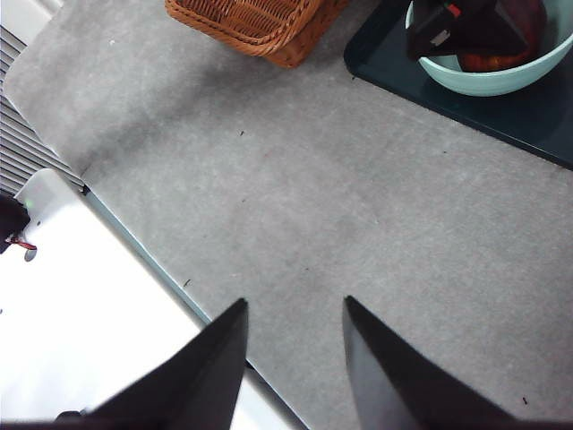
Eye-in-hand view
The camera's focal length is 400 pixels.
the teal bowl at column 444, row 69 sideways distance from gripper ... 10 centimeters right.
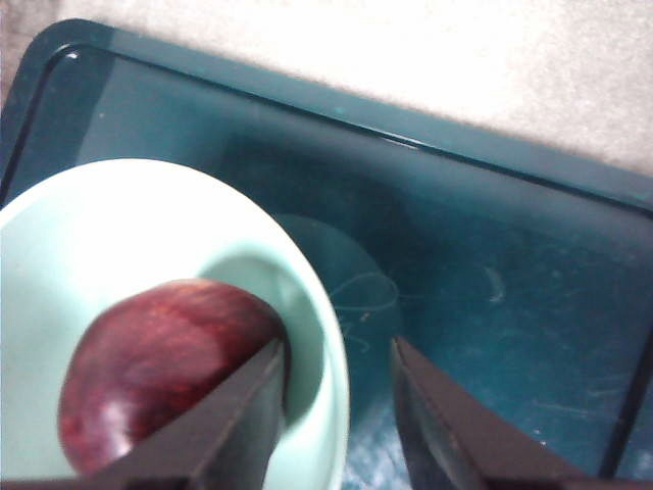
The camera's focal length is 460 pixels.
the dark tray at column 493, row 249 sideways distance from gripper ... 5 centimeters right.
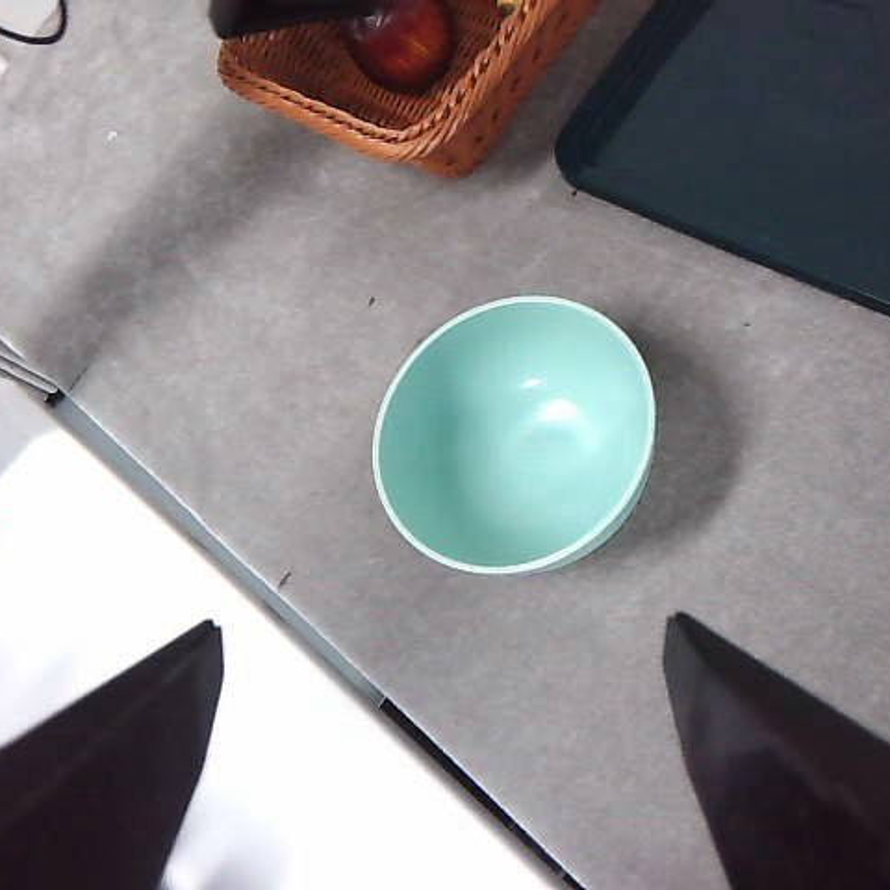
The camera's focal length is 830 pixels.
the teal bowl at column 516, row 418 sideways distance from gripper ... 3 centimeters right.
